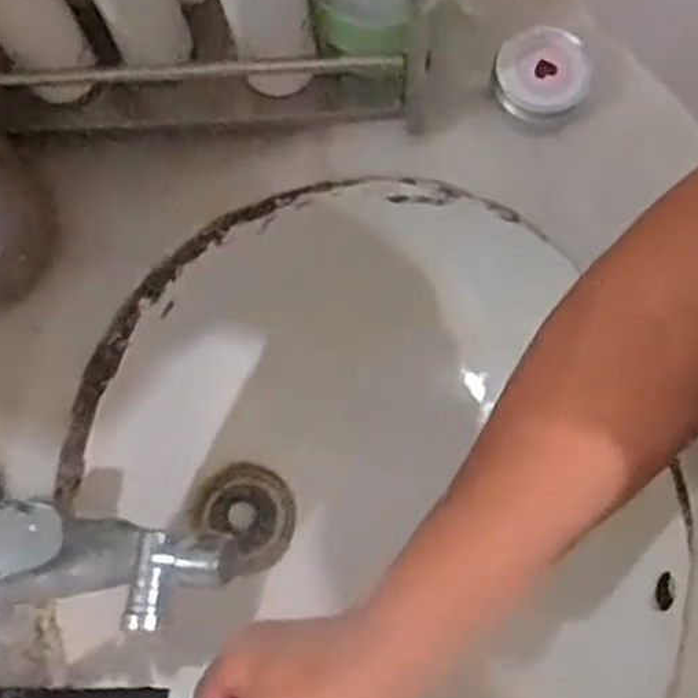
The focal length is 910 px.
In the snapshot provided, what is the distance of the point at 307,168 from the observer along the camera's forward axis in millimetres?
537

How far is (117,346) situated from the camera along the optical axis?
538mm

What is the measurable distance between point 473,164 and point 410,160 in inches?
1.50

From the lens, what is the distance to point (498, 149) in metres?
0.537

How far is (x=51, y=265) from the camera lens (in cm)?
52.4

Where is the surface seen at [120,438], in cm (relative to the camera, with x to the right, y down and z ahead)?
(-13.9, 5.5, 56.5)

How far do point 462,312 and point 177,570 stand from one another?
0.304m

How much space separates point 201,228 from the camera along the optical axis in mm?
540

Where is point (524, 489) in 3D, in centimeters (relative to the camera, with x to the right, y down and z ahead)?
(7.5, 6.0, 38.0)

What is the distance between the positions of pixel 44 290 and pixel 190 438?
13.2 centimetres

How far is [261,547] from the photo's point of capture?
0.641 m

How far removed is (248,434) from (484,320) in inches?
7.44

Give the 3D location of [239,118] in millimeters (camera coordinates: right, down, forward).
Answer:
(-61, -129, 514)

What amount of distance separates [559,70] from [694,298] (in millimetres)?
237

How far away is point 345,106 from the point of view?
0.510m

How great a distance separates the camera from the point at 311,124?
0.520 m

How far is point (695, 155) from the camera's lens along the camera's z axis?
0.530 metres
